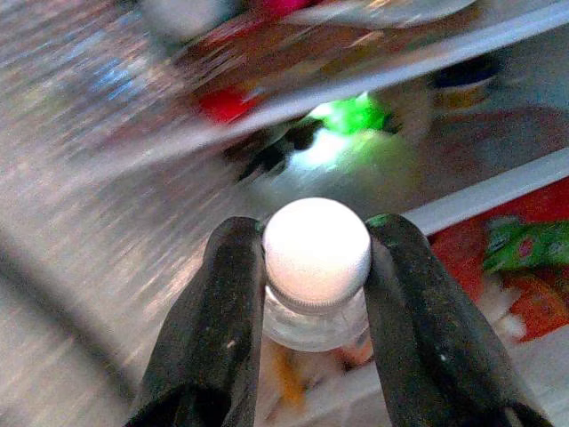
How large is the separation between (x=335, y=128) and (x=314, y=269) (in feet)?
1.814

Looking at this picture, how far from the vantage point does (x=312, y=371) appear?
0.467 m

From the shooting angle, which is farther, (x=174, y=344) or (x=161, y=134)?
(x=161, y=134)

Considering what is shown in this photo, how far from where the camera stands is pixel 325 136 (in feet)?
2.097

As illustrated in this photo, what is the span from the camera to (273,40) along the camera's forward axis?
8.97 inches

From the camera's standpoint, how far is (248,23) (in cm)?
24.0

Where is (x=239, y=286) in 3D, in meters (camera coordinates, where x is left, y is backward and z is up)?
(0.009, -0.069, -0.014)

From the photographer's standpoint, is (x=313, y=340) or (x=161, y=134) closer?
(x=313, y=340)

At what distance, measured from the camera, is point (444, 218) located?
1.214 feet

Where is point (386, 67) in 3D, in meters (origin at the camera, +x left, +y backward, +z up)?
(-0.066, -0.241, 0.098)

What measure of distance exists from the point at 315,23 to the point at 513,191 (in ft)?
0.939

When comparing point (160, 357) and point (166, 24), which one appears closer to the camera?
point (160, 357)

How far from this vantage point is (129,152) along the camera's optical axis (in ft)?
0.710

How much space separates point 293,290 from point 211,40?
0.664 ft

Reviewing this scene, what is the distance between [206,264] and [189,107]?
17.8cm

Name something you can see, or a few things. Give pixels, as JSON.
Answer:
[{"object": "clear bottle", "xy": [316, 307]}]

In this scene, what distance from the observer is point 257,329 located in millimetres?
67

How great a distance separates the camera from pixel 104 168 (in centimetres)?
20.0
